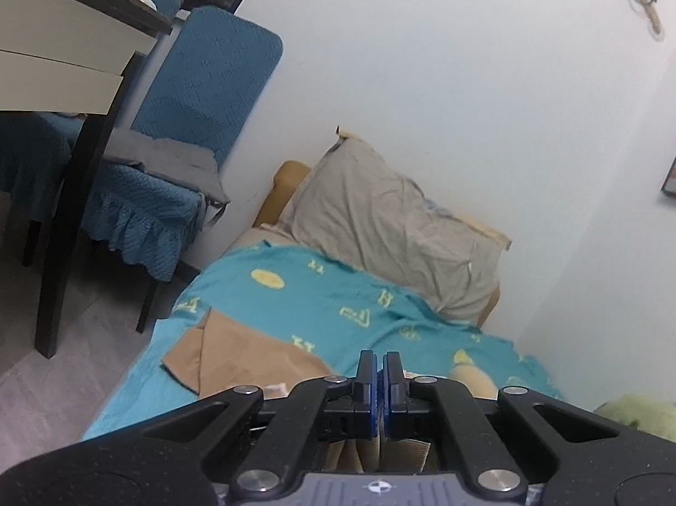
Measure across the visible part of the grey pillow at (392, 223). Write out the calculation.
Real span ≈ 65.8 cm
Edge pixels: (306, 178), (497, 278)
Span in pixels = √((497 - 306)² + (278 - 178)²) = 216 px
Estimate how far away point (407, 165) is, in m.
1.31
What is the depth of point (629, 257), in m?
1.20
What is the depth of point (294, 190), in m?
1.15
